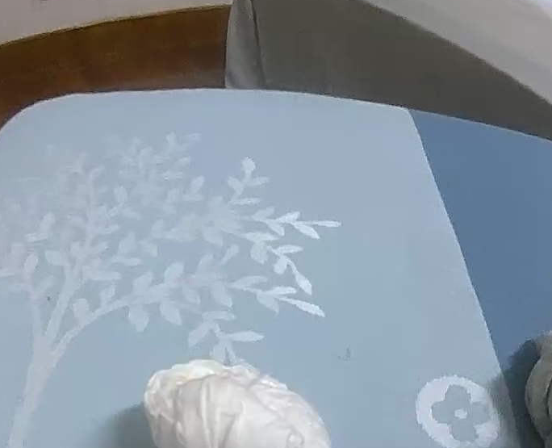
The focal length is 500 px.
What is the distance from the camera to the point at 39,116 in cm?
30.8

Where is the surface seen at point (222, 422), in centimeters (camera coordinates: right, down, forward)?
(-1.0, 3.8, 9.0)

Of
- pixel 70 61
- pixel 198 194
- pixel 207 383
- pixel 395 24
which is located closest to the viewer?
pixel 207 383

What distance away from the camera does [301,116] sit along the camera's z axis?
0.315 metres

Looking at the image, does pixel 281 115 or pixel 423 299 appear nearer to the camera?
pixel 423 299

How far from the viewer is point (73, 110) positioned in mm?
314

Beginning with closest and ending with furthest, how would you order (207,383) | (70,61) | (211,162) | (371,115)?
(207,383) < (211,162) < (371,115) < (70,61)

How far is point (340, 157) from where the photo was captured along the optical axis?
0.923 ft

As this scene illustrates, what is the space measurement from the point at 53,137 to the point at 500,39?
0.843 meters

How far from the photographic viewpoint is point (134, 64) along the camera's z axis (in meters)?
1.829

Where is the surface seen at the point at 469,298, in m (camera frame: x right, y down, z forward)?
(0.085, 0.029, 0.205)

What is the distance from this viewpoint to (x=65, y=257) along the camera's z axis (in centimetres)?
20.2

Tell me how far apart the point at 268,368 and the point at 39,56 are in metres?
1.914

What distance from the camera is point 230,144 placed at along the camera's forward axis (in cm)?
28.1

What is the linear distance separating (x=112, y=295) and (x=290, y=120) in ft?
0.563

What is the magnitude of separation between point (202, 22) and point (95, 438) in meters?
2.025

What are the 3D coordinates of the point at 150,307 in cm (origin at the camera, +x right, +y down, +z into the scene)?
(-4.8, 3.1, 18.4)

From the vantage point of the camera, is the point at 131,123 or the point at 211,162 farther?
the point at 131,123

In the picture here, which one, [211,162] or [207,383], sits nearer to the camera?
[207,383]

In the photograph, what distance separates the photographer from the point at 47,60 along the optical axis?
1.717m

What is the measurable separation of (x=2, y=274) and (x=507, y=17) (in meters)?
1.238

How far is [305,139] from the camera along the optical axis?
293mm
